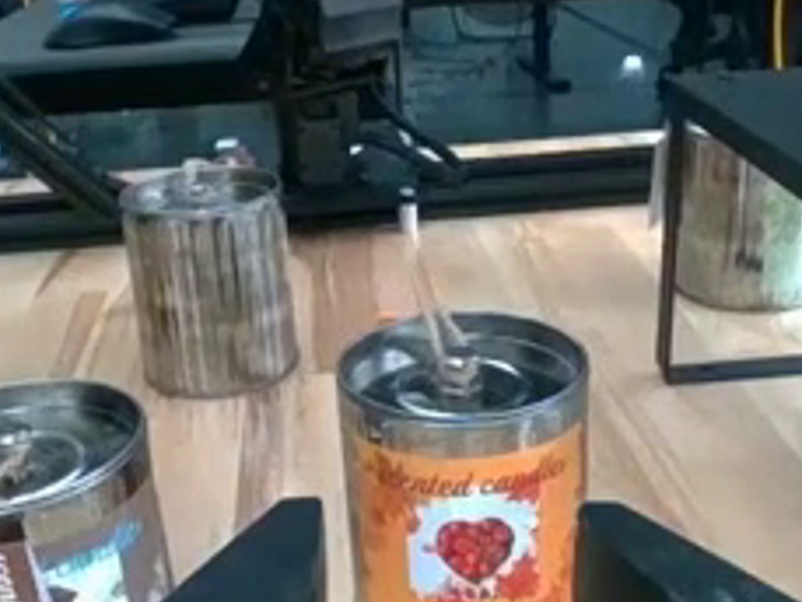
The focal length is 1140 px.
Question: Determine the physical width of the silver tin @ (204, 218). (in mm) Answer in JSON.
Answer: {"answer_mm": 71}

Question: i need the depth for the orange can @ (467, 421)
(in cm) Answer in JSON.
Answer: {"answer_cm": 31.2}

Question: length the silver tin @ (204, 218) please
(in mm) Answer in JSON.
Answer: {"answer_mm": 106}

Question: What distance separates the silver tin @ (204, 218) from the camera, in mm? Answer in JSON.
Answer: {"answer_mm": 513}

